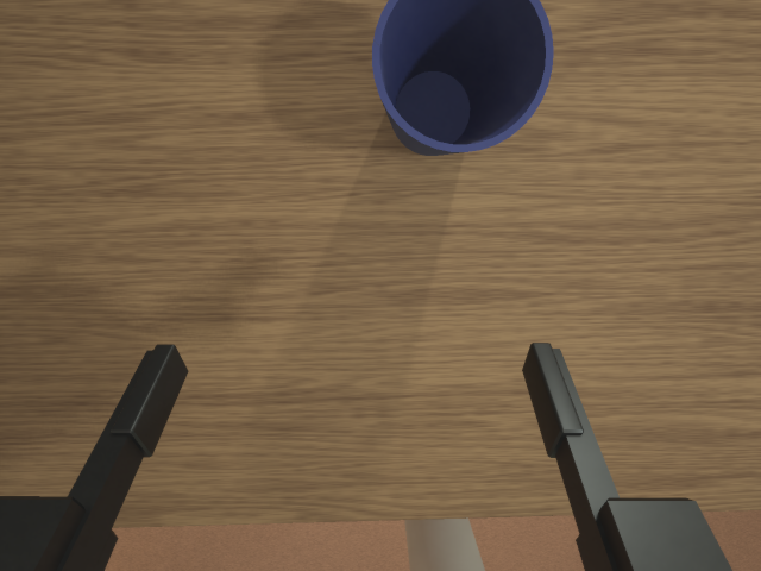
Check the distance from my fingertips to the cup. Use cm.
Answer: 18.5 cm
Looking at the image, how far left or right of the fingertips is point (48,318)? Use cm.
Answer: 20.1 cm left
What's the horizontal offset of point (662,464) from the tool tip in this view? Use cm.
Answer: 19.9 cm right
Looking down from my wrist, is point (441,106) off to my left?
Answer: no
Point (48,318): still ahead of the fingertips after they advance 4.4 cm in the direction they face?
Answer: yes
